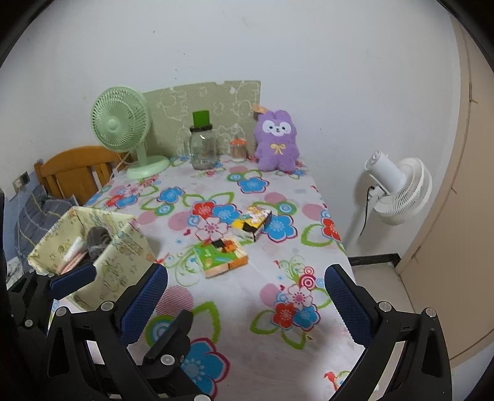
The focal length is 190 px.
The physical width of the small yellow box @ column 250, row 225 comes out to 4.8 cm.
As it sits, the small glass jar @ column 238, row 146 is 7.8 cm tall.
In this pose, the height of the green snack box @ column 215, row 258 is 2.7 cm.
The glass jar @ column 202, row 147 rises 13.0 cm from the table.
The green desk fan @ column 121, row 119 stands 30.0 cm high.
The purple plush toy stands 15.5 cm high.
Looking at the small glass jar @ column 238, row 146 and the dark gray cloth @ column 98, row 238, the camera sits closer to the dark gray cloth.
